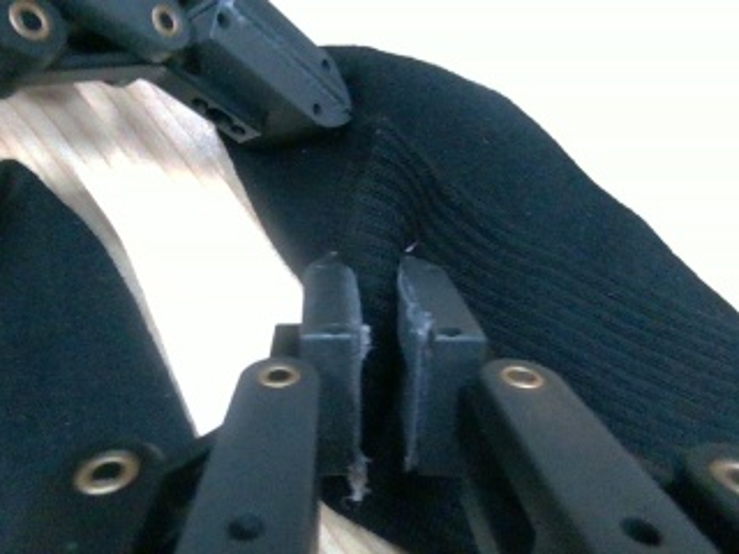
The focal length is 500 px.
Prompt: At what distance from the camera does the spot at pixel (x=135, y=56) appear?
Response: 7.8 centimeters

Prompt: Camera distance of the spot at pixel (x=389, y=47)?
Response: 14.6 centimeters

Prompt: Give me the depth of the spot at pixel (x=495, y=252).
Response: 10.2 centimeters

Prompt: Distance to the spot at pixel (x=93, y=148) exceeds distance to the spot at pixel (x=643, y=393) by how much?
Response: 2.3 centimeters

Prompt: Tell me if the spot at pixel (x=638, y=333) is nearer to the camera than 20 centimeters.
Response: yes

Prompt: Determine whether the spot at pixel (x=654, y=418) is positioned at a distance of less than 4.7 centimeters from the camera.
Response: no

